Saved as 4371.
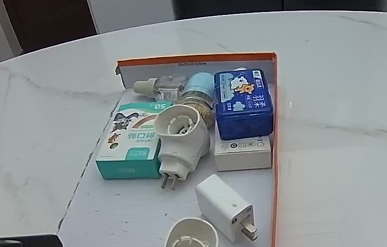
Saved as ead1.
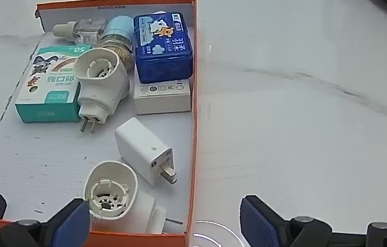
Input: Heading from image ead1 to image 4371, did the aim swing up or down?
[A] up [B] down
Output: [A]
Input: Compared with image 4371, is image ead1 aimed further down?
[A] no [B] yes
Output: [B]
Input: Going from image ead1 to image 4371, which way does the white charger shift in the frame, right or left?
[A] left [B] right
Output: [B]
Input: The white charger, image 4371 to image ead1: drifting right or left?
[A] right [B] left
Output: [B]
